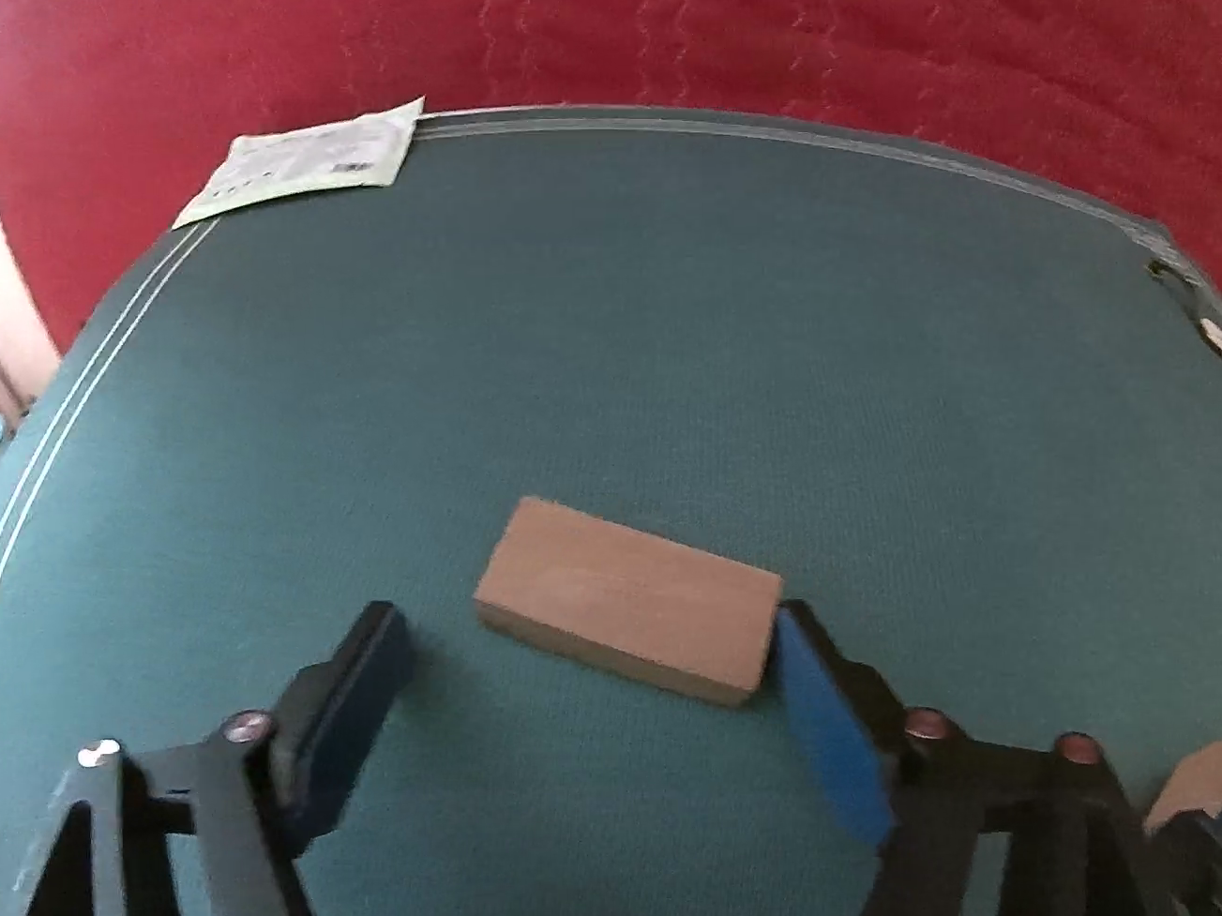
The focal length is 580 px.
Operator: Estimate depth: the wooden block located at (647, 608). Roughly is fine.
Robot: 4 in.
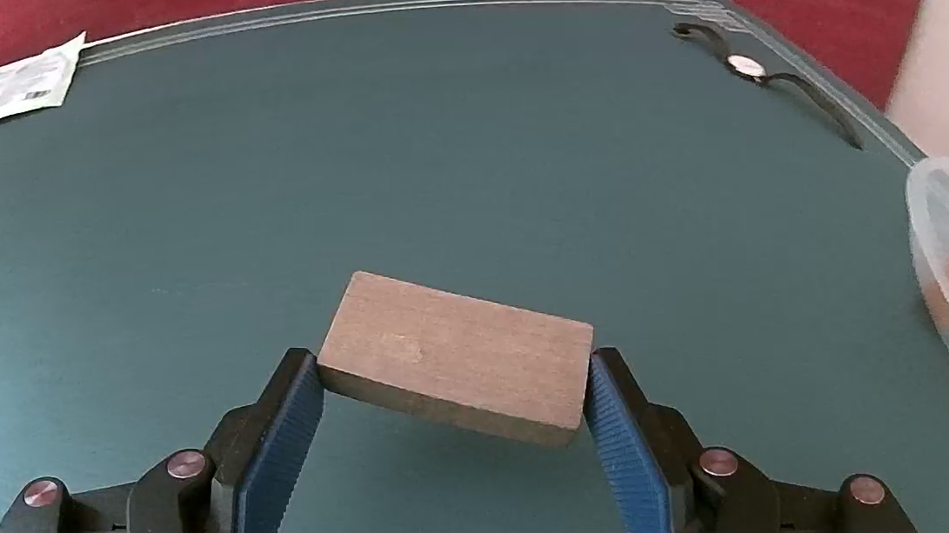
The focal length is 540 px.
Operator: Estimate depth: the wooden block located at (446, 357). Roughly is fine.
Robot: 5 in.
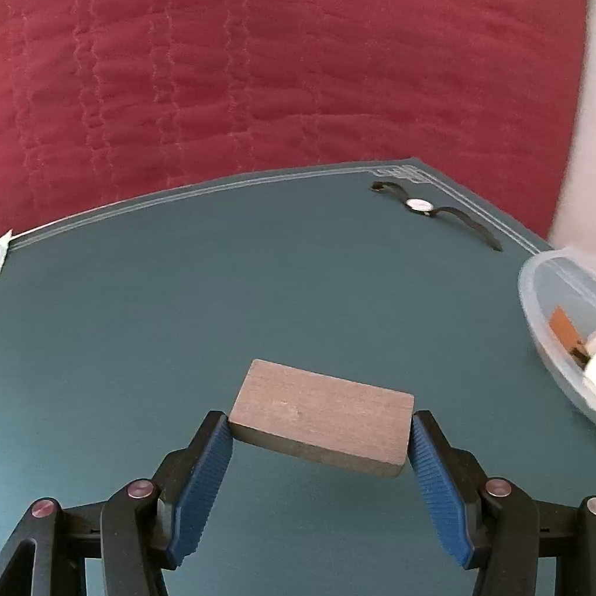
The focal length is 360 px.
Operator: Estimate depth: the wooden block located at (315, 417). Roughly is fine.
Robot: 5 in.
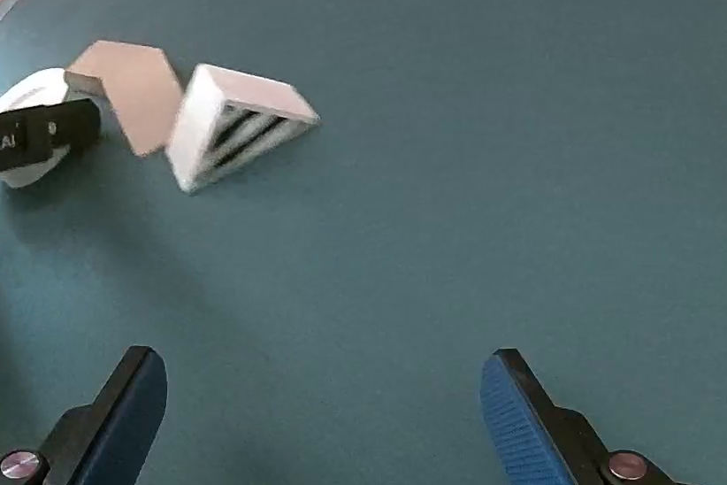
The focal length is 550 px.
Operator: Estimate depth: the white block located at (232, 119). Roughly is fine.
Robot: 7 in.
